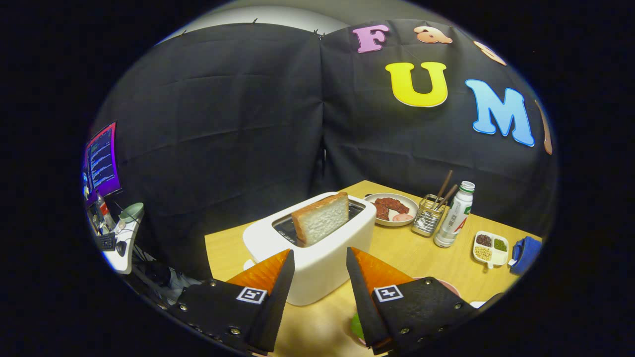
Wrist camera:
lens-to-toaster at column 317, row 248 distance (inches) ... 7
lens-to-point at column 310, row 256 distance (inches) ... 7
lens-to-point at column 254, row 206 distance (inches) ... 35
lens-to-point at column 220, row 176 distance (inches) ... 28
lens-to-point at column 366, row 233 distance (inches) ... 10
